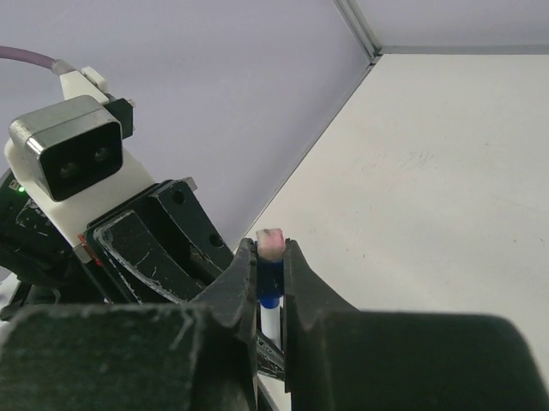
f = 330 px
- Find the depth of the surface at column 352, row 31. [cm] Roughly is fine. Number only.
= 81
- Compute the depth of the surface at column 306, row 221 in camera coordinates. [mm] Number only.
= 676
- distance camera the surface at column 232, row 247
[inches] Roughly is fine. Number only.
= 34
